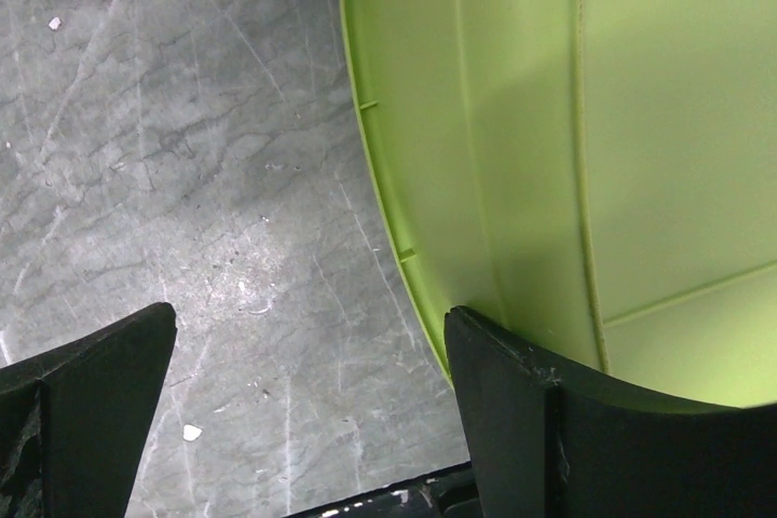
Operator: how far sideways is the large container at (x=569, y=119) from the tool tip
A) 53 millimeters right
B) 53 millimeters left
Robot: A
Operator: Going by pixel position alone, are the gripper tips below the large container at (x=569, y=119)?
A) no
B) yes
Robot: B
